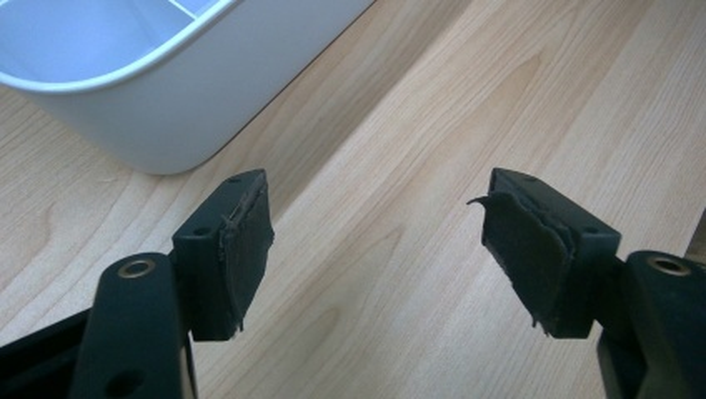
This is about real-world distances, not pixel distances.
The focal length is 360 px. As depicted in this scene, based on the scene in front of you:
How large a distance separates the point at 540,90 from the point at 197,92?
0.186 metres

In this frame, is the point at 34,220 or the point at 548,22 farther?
the point at 548,22

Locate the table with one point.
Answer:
(400, 150)

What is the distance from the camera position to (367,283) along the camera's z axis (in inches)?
6.59

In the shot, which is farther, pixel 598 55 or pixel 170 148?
pixel 598 55

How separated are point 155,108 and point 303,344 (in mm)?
110

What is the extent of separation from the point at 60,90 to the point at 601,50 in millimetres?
276

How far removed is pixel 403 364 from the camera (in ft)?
0.519

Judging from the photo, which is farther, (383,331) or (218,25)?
(383,331)

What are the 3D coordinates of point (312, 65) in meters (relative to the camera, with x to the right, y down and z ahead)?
(-0.023, -0.075, 0.202)

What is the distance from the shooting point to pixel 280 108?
19.1 cm

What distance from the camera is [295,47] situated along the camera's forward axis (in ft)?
0.563

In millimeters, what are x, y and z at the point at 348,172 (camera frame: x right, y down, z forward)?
(-2, -14, 184)

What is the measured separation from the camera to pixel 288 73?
0.606ft

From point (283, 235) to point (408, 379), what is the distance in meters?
0.085

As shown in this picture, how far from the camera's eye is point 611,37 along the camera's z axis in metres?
0.229

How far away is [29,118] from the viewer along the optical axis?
175mm

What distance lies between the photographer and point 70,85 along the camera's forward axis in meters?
0.098
